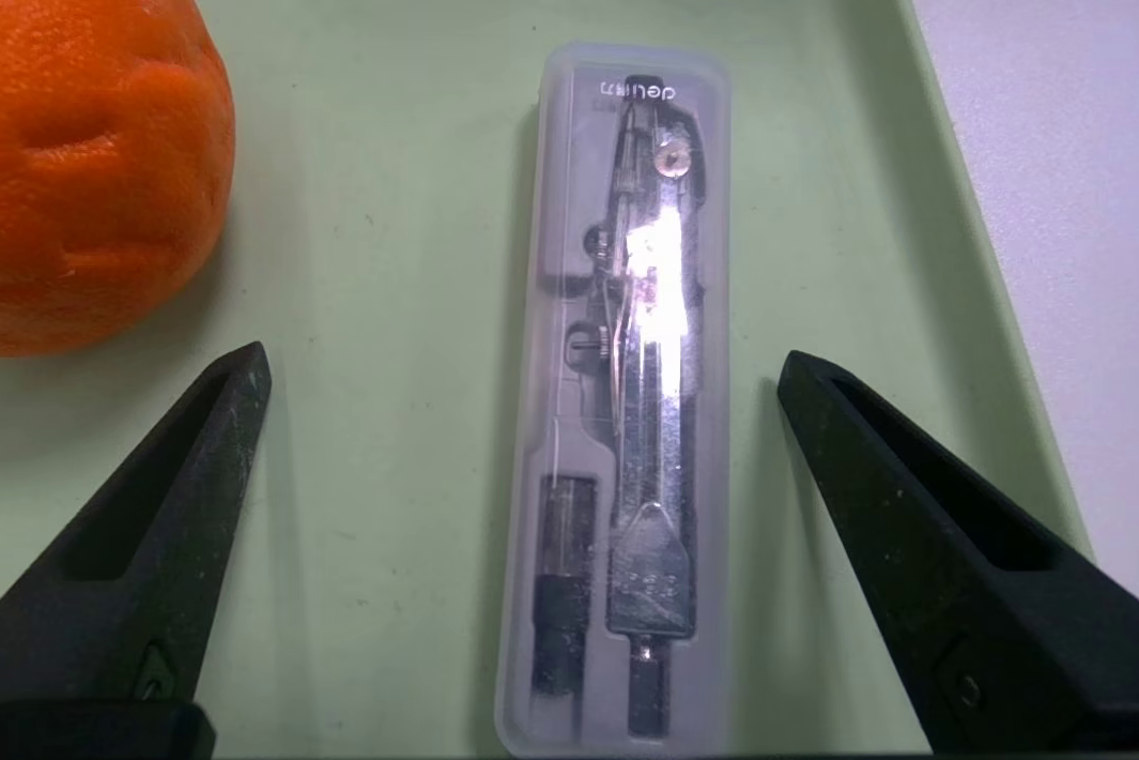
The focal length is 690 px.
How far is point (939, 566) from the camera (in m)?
0.081
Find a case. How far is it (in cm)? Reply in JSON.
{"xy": [611, 692], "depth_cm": 10.8}
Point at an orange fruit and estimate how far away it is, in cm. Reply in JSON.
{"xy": [12, 126], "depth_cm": 7.7}
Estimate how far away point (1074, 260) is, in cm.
13.9
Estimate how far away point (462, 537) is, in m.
0.127
